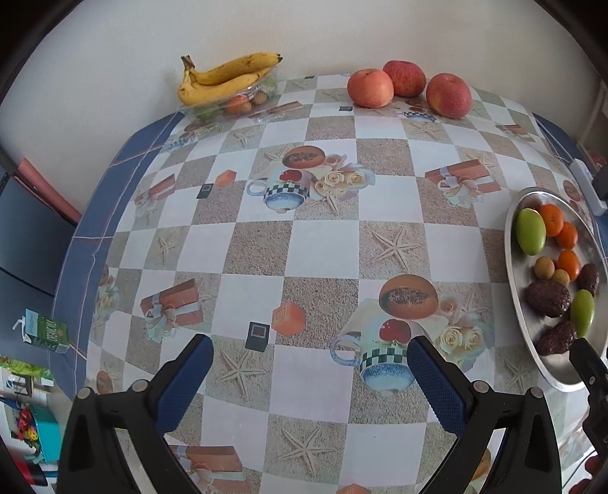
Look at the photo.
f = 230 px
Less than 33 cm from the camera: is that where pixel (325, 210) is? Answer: yes
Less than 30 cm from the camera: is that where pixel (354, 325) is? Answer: yes
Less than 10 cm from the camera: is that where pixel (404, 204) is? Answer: no
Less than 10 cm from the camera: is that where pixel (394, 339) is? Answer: no
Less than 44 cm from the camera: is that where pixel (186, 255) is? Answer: yes
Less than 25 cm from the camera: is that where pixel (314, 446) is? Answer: yes
